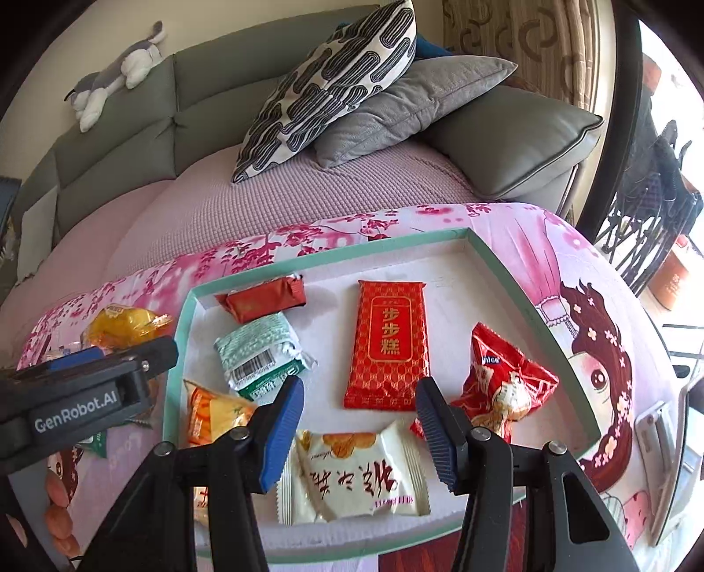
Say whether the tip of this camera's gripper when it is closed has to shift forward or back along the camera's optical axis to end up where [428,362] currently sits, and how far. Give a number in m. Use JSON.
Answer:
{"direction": "forward", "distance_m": 0.058}

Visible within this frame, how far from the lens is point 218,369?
20.4 centimetres

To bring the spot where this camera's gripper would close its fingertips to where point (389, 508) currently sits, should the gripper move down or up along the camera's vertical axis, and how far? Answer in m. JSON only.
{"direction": "down", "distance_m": 0.074}

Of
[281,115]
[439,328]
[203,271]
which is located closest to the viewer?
[439,328]

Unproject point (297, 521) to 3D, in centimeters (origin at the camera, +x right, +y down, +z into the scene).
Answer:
(-3.5, 12.2, 12.0)

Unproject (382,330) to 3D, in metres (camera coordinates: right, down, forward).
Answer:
(0.019, 0.015, 0.204)

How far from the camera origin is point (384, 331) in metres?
0.203

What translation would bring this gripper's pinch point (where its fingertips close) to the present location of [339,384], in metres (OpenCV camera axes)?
(-0.014, 0.017, 0.062)

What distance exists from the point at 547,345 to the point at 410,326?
11.2cm

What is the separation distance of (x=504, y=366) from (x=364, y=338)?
102mm

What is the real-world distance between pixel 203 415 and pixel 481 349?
0.564 ft

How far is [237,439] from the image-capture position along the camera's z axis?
0.235ft

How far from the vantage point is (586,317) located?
199mm

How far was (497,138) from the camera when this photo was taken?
1.063ft

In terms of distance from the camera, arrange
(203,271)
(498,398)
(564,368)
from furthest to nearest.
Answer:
1. (203,271)
2. (564,368)
3. (498,398)

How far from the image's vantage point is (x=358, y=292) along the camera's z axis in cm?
24.4

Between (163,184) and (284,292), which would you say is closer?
(284,292)

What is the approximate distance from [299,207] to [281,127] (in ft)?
0.504

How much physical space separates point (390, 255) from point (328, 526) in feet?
0.761

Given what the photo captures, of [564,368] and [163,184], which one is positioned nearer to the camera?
[564,368]

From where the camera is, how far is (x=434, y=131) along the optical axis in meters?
0.419

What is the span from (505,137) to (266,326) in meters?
0.432

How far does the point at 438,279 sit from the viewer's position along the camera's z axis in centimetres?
24.6

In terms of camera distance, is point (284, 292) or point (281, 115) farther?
point (281, 115)

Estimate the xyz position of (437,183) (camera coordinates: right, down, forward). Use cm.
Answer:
(12.6, -19.9, 37.7)

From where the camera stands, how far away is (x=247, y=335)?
7.51 inches

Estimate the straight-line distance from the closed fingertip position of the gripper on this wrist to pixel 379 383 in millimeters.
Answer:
53
